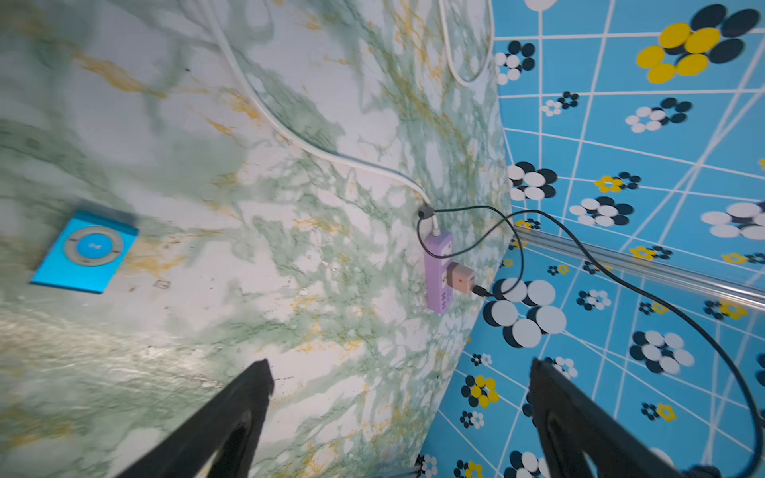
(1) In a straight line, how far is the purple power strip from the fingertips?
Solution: Approx. 35.7 cm
